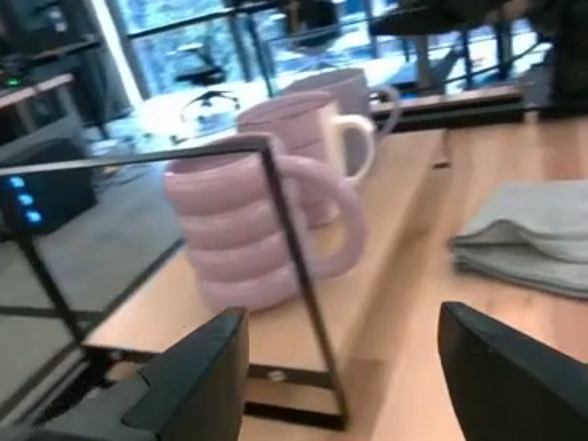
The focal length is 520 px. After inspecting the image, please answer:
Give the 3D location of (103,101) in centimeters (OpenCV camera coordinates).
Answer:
(-154.0, -95.8, 418.6)

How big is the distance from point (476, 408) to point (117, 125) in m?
4.952

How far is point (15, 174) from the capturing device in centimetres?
31.3

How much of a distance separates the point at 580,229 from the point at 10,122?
3704 millimetres

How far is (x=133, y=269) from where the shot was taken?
8.318ft

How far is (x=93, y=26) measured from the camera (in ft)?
13.694

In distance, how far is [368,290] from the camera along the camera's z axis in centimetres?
35.2

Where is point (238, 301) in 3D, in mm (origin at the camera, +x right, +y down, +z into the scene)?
(-36, 53, 340)

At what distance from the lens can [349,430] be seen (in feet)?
1.001

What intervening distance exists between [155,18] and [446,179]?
4755 mm

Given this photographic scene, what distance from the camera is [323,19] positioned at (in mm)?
4096

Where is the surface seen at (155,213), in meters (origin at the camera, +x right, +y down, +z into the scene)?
(-0.847, -0.043, 3.171)

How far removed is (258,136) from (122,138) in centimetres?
443.6

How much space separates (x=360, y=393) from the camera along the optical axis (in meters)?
0.330

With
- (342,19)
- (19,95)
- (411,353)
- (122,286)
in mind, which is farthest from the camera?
(342,19)

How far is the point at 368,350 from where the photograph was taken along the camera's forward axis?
1.195 feet

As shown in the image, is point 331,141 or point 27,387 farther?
point 27,387

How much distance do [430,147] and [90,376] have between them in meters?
0.401

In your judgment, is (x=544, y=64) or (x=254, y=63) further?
(x=254, y=63)

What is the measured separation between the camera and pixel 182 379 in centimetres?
7.1

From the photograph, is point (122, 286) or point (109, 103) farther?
point (109, 103)

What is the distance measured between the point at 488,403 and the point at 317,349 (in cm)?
23.1

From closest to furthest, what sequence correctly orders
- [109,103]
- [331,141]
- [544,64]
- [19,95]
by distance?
[331,141]
[544,64]
[19,95]
[109,103]
